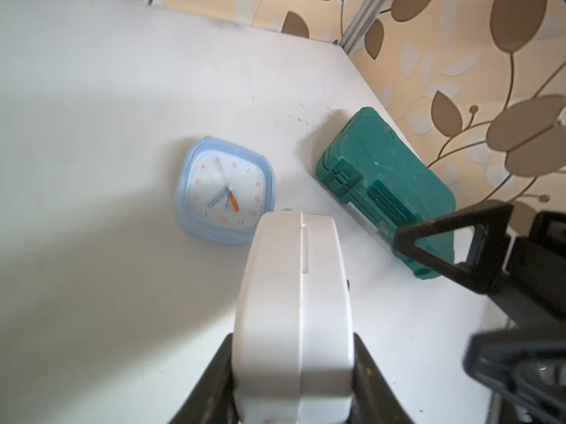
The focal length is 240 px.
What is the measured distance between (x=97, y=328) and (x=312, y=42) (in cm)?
63.0

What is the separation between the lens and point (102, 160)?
8.86 inches

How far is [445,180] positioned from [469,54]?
266 millimetres

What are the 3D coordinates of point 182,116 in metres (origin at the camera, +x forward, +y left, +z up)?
(0.289, 0.119, 0.107)

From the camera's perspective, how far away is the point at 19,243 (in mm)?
175

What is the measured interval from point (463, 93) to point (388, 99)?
17.7cm

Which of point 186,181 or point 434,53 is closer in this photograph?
point 186,181

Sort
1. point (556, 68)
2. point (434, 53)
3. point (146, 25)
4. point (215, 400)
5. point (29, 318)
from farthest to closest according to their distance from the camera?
point (434, 53) → point (556, 68) → point (146, 25) → point (29, 318) → point (215, 400)

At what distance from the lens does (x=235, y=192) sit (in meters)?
0.235

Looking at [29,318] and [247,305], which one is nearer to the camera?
[247,305]

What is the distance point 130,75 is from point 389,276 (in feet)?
1.338

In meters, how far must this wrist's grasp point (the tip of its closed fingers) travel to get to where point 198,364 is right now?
0.134

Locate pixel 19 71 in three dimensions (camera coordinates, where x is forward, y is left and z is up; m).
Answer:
(0.228, 0.241, 0.122)

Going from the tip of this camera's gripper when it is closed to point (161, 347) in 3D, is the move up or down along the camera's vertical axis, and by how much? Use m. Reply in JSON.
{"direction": "down", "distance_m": 0.046}

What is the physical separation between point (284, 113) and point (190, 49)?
158mm

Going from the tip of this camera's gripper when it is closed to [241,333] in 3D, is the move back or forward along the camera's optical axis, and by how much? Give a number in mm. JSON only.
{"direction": "back", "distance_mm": 19}

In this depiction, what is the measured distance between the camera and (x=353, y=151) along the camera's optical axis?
328 millimetres

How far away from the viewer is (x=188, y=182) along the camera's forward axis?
21.2 cm

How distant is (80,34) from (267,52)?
0.276 meters

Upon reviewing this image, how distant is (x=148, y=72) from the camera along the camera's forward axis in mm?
295

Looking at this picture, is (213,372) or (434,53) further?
(434,53)

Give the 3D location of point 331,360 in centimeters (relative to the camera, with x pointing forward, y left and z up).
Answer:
(7.4, -1.6, -4.4)

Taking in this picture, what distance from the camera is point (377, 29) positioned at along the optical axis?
627 millimetres

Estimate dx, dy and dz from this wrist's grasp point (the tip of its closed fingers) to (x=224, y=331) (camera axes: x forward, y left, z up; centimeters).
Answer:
(11.3, 5.5, -4.7)

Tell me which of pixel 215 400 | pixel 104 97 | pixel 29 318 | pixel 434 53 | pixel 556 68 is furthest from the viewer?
pixel 434 53

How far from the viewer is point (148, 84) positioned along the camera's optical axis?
0.287m

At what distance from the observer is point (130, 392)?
0.546ft
